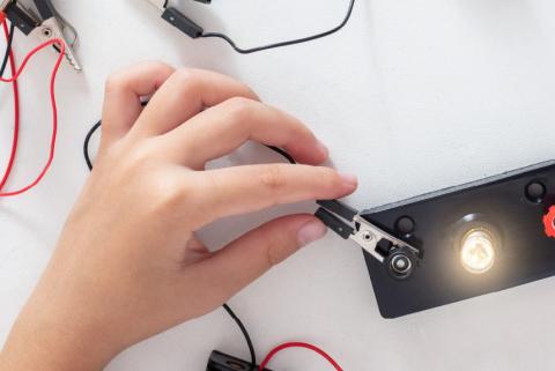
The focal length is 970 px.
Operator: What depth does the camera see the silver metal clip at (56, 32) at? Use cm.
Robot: ~40.7 cm.
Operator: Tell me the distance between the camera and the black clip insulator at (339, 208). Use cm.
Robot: ~39.2 cm.
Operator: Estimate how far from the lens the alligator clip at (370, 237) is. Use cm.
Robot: ~39.2 cm.
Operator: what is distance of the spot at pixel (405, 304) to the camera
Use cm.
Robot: ~40.3 cm.
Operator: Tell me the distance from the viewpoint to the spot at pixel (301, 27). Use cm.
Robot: ~40.4 cm.
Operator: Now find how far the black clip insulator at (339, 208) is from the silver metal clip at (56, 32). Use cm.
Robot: ~13.9 cm.
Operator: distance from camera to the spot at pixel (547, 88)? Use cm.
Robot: ~39.7 cm.
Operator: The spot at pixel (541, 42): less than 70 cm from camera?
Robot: Yes.
